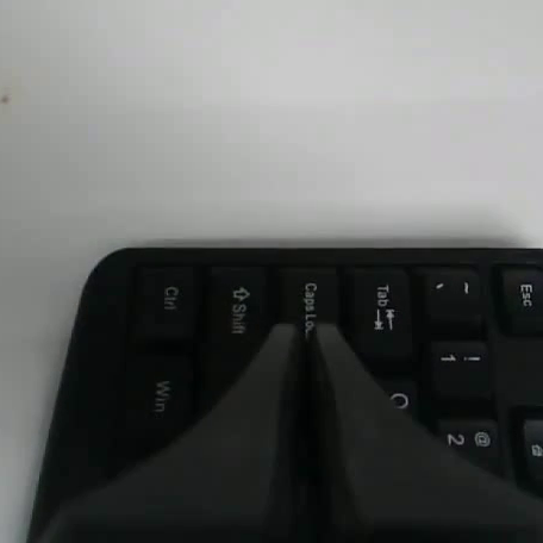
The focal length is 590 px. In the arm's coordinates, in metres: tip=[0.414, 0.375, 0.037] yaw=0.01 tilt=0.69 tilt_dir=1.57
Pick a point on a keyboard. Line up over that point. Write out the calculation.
Keyboard: at (476, 345)
Going straight down, the gripper lands at: (297, 407)
Offset right in the image: about 0.044 m
Offset up in the image: about 0.015 m
Image right, in the arm's axes = (cos(yaw), sin(yaw)) = (cos(0.01), sin(0.01)) = (1.000, 0.010)
Image up, in the arm's axes = (-sin(yaw), cos(yaw)) = (-0.010, 1.000)
Move = offset right * image right + offset up * image up = 0.044 * (1.000, 0.010) + 0.015 * (-0.010, 1.000) = (0.044, 0.015) m
Goal = tip + move = (0.414, 0.375) + (0.044, 0.015) = (0.458, 0.390) m
Length of the move = sqrt(0.044^2 + 0.015^2) = 0.046 m
Lined up already (within 0.02 m)? 0.046 >= 0.02, so no
